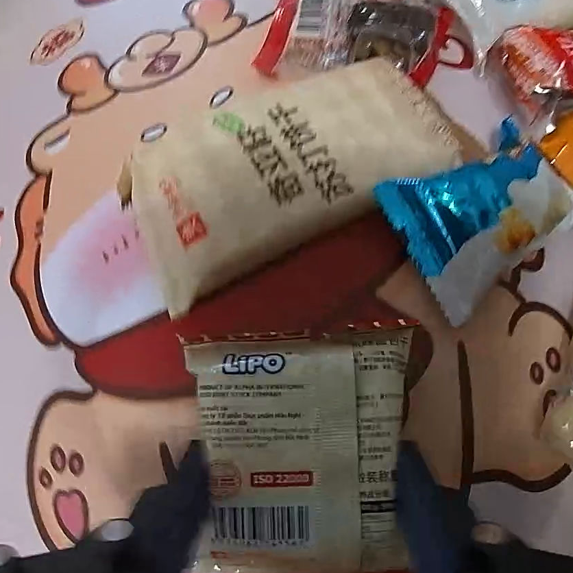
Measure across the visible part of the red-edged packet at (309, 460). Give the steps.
Physical size ~ 5.1 cm
Edge pixels: (210, 463), (396, 459)
Size in the image = sqrt((396 - 210)**2 + (463 - 459)**2) = 186 px
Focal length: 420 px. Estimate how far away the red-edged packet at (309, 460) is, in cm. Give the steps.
Depth = focal length * physical size / size in the image = 420 * 5.1 / 186 = 11.5 cm
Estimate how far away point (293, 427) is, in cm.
11.2
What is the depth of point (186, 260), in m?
0.12
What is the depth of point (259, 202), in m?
0.13
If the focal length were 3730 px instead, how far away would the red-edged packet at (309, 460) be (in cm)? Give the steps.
Depth = focal length * physical size / size in the image = 3730 * 5.1 / 186 = 102.3 cm
